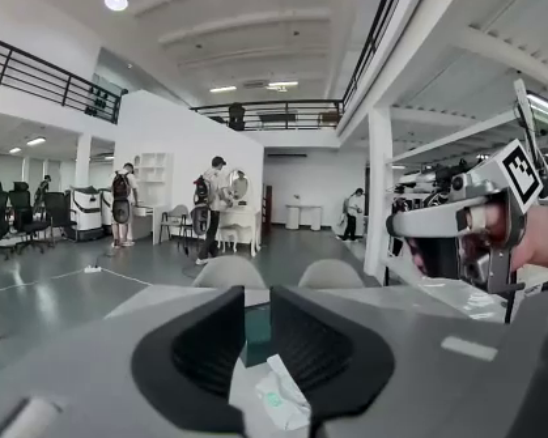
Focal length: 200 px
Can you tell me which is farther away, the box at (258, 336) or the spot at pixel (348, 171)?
The spot at pixel (348, 171)
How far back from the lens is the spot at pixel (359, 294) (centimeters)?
80.6 cm
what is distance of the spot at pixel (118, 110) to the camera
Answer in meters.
4.152 m
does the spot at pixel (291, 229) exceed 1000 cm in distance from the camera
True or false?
False
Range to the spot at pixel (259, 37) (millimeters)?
4900 mm
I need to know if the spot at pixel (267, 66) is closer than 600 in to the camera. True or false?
True
